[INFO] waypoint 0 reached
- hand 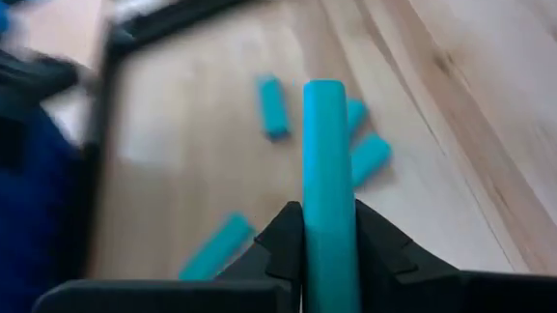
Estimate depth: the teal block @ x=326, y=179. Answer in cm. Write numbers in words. nine centimetres
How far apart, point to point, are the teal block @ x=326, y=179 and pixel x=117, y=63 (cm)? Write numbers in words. forty-nine centimetres
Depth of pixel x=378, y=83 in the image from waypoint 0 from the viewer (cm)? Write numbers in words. thirty-one centimetres
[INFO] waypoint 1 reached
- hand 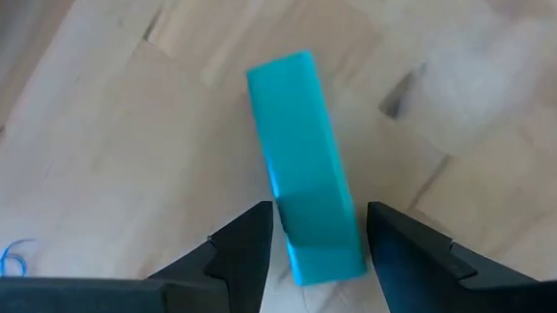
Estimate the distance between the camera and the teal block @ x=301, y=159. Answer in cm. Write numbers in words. ten centimetres
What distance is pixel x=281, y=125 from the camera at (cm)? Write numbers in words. ten centimetres
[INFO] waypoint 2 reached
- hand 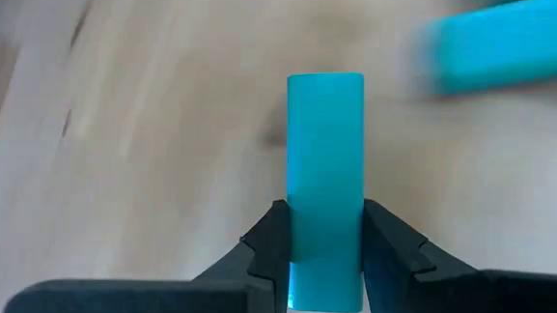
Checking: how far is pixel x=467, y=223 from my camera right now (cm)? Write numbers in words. eleven centimetres
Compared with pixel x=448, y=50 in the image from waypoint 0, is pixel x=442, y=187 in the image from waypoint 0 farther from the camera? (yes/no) no
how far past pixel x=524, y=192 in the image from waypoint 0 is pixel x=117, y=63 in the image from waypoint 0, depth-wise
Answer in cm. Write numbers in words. twenty-six centimetres
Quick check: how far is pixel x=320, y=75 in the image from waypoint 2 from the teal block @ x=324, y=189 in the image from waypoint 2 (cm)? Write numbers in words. four centimetres
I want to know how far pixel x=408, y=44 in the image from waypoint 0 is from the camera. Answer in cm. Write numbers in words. thirty-two centimetres
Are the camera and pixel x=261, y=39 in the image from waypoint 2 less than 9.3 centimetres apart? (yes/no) no
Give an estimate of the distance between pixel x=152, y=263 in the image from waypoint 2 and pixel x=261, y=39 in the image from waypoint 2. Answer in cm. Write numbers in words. eleven centimetres
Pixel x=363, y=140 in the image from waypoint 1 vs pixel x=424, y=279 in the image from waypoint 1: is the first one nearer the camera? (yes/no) no
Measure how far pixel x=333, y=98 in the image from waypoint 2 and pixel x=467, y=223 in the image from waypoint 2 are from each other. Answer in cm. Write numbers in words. seven centimetres
